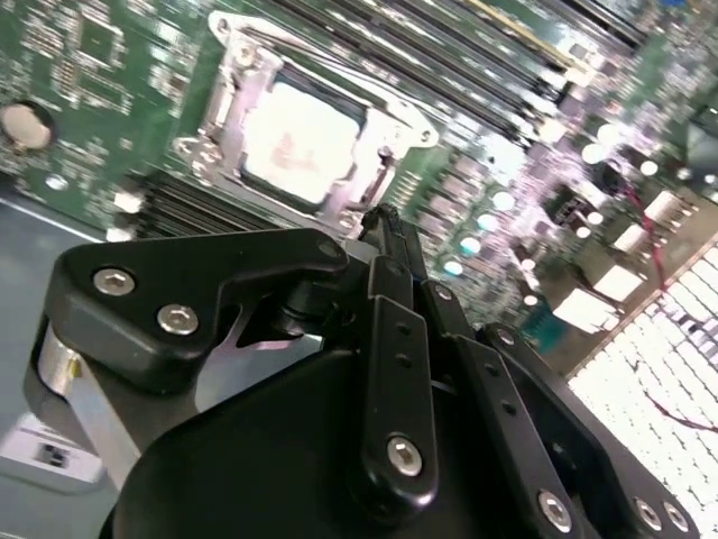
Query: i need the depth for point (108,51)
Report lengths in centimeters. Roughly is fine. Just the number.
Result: 19
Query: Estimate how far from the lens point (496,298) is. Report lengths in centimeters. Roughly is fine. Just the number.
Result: 24
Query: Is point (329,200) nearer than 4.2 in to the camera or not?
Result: no
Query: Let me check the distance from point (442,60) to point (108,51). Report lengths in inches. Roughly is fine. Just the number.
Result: 6
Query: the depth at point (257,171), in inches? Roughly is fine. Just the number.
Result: 8
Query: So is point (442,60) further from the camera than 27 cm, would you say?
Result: no
